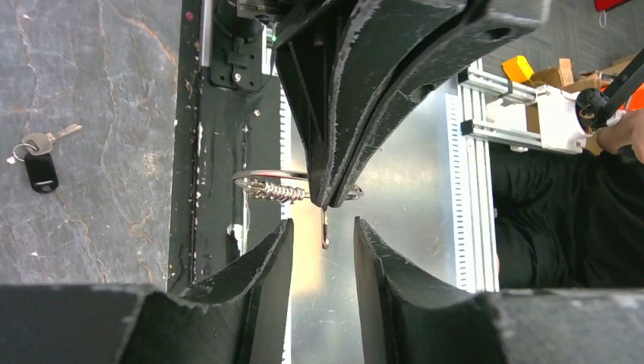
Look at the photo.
Input: As the wrist camera sees it, which direction, right or left, takes the gripper away from contact with the silver key at pixel <43, 139>?
Output: right
Input: Which side edge, left or right, would the silver key at pixel <43, 139> leave the frame through if it took the longest horizontal path out?
Output: right
